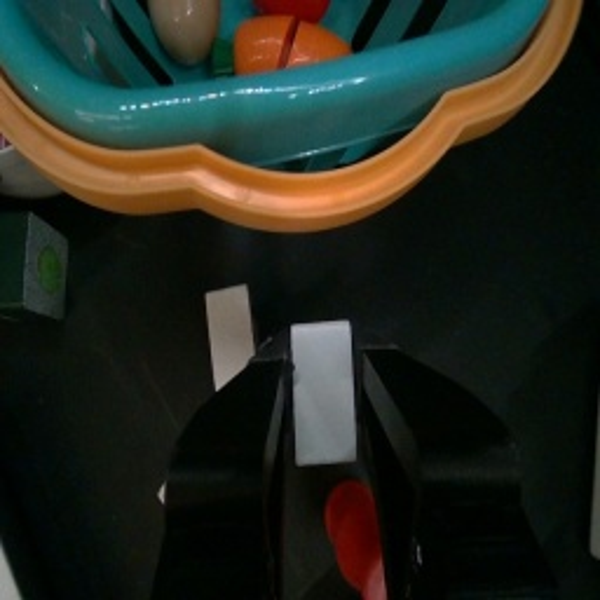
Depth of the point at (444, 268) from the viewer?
about 19.5cm
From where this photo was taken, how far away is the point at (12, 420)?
about 17.8cm
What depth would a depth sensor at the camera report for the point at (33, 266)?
about 16.1cm
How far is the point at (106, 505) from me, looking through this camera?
about 17.6cm
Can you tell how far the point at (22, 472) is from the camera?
about 17.5cm
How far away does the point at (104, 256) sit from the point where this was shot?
about 19.1cm
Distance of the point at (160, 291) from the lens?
about 19.0cm
